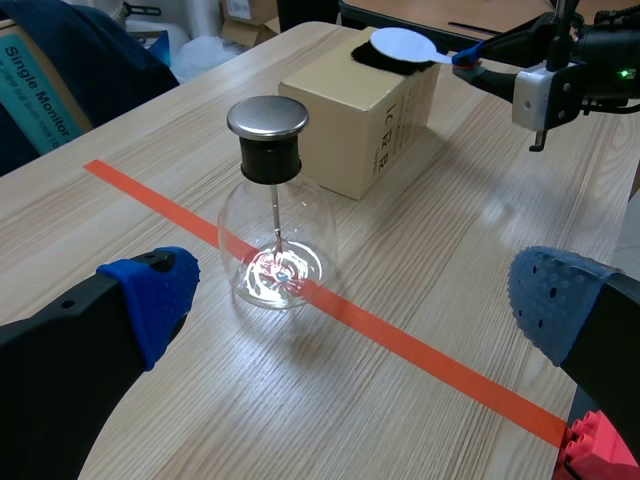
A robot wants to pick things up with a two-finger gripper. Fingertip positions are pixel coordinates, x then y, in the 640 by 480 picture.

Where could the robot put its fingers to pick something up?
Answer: [[216, 161], [330, 156]]

